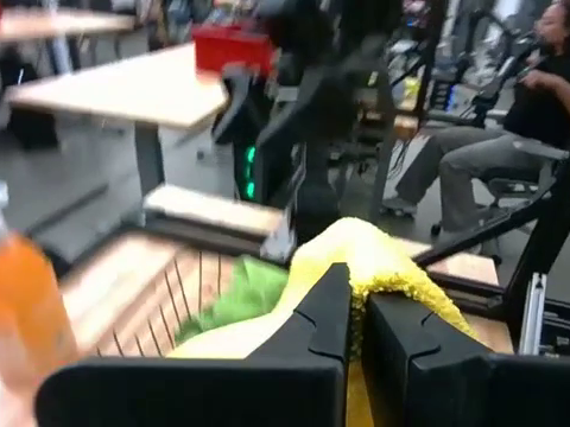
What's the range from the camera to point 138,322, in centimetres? Along the camera's viewing axis, point 138,322 is 60.7 centimetres out.
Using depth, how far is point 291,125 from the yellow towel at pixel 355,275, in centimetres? The segment joining point 291,125 and the yellow towel at pixel 355,275 has a length of 21.9 centimetres.
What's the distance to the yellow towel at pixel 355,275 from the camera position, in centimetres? The yellow towel at pixel 355,275 appears at a camera distance of 9.3 centimetres.
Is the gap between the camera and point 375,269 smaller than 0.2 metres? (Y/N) Y.
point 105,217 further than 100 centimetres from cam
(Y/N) Y.
